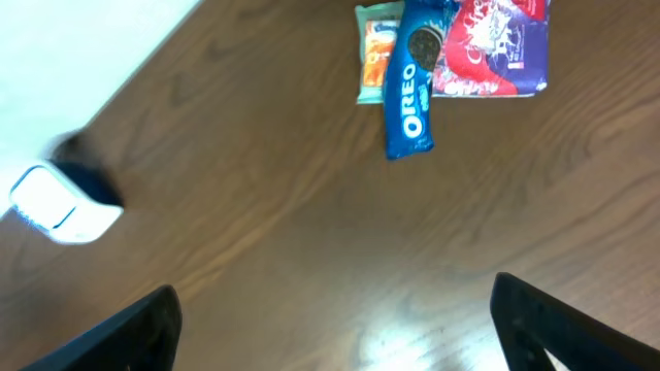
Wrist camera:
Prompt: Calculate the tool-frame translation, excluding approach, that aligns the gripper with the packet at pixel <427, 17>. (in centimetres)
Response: Right 10.5 centimetres and up 8.6 centimetres.

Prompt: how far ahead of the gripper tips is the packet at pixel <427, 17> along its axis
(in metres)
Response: 0.326 metres.

